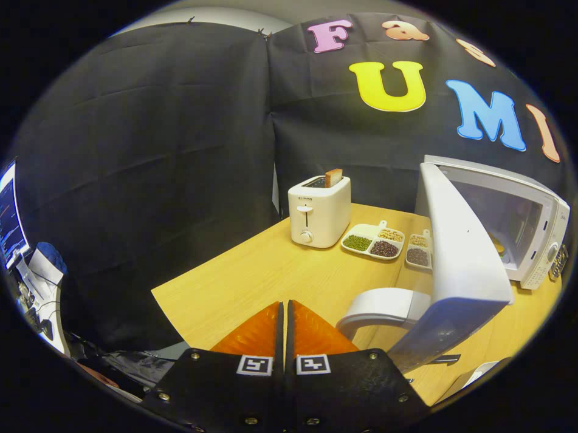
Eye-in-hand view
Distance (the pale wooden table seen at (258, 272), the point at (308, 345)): 34.4 cm
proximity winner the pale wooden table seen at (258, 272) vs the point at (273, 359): the point at (273, 359)
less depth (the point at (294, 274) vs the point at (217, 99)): the point at (294, 274)
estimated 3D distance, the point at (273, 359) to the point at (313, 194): 38.6 cm
